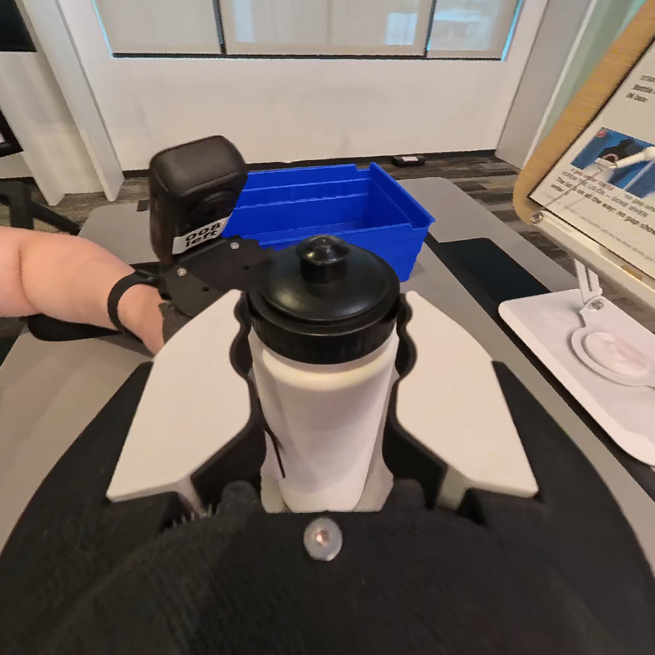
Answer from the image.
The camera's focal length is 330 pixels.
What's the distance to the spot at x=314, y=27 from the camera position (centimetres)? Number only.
220.4
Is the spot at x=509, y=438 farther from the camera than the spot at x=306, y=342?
nope
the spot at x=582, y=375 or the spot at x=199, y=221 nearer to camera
spot at x=199, y=221
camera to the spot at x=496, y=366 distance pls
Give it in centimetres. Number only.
9.0
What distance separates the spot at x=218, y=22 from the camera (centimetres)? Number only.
205.6
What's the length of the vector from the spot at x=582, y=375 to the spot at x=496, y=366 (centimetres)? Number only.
36.1
